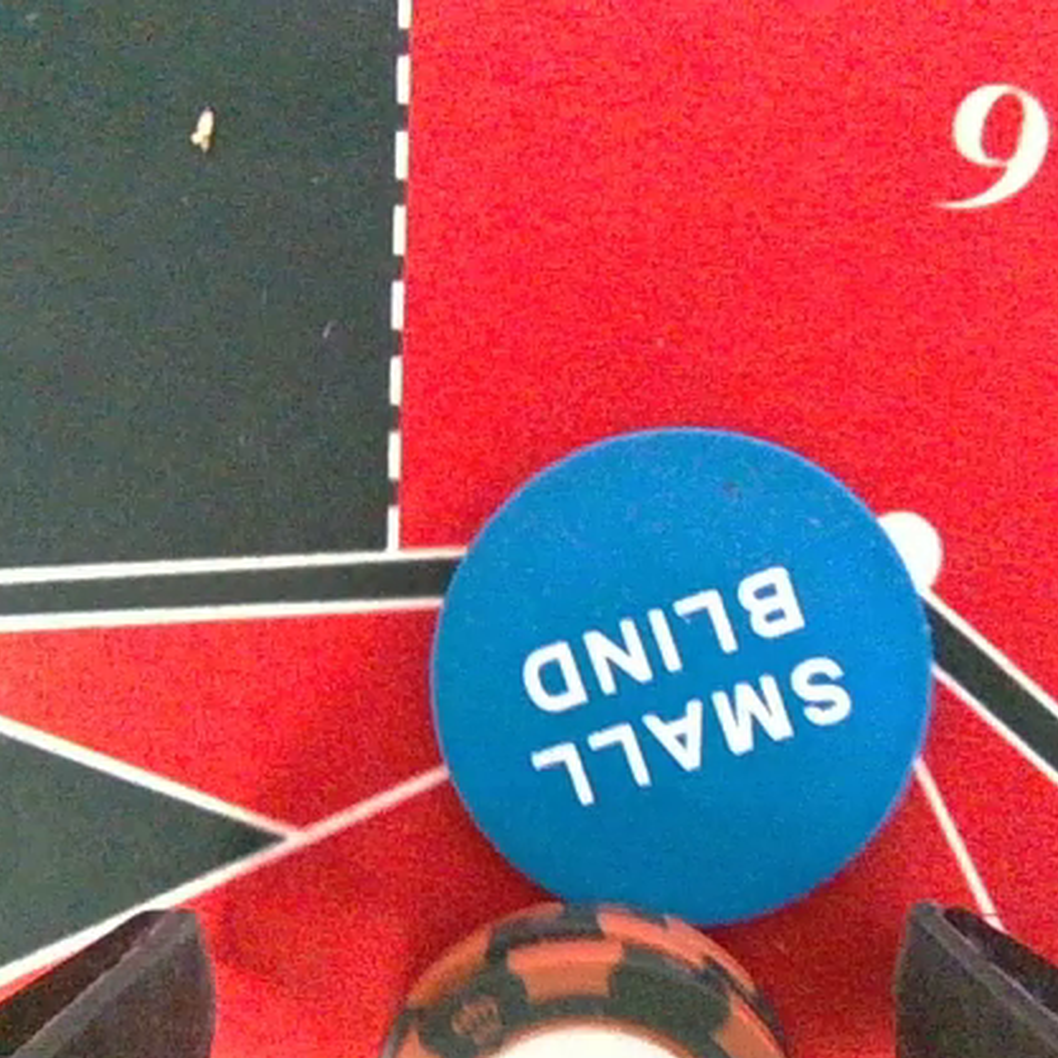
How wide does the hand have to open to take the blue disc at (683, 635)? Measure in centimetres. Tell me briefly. Edge to edge, the blue disc at (683, 635) spans 4.8 centimetres.
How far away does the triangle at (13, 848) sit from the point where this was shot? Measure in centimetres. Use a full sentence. In this image, the depth of the triangle at (13, 848) is roughly 10.4 centimetres.
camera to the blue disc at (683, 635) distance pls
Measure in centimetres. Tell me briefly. The blue disc at (683, 635) sits 9.6 centimetres from the camera.
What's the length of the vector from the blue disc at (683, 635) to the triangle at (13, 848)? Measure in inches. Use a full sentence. Measured in 3D, the distance from the blue disc at (683, 635) to the triangle at (13, 848) is 2.9 inches.
